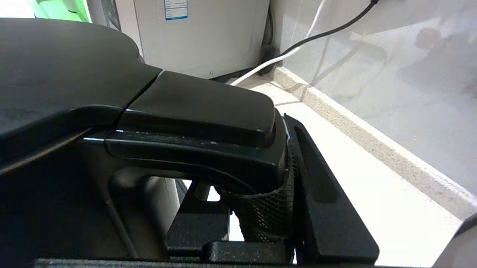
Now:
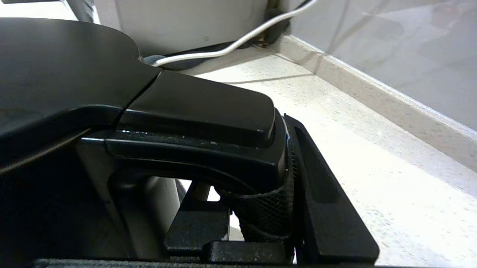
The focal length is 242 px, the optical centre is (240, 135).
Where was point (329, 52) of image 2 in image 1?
[313, 84]
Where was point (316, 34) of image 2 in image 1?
[302, 69]
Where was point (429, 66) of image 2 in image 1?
[384, 105]
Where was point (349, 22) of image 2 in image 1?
[327, 63]
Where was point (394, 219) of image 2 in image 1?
hidden
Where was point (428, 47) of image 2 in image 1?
[383, 90]
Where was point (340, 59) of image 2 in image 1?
[321, 91]
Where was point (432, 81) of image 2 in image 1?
[387, 116]
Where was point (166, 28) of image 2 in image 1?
[180, 68]
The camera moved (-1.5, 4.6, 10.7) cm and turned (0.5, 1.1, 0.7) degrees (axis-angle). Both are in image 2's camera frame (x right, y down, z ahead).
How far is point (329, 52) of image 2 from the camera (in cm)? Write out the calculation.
In image 1: (313, 84)
Lens distortion: small
Without the rotation = (313, 84) rotated by (-0.5, -1.1, -0.7) degrees = (307, 86)
Disparity in y = 86 - 52 = 34 px
Pixels from centre = 86 - 135 = -49 px
Depth = (focal length * move down - pixels from centre * move ahead) / disparity = (242 * 4.6 - (-49) * 10.7) / 34 = (1113.2 - (-524.3)) / 34 = 1637.5 / 34 = 48.2 cm
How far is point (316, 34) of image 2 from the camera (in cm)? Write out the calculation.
In image 1: (302, 69)
Lens distortion: small
Without the rotation = (302, 69) rotated by (-0.5, -1.1, -0.7) degrees = (296, 71)
Disparity in y = 71 - 34 = 37 px
Pixels from centre = 71 - 135 = -64 px
Depth = (focal length * move down - pixels from centre * move ahead) / disparity = (242 * 4.6 - (-64) * 10.7) / 37 = (1113.2 - (-684.8)) / 37 = 1798 / 37 = 48.6 cm
